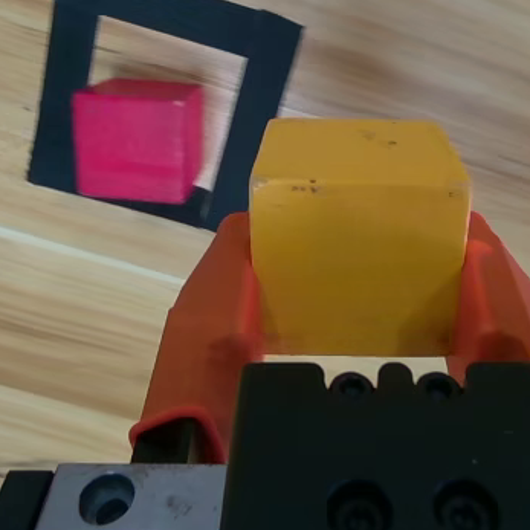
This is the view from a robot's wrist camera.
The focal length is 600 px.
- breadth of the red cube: 53 mm.
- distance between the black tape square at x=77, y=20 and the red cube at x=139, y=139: 67 mm.
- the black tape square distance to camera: 248 mm.
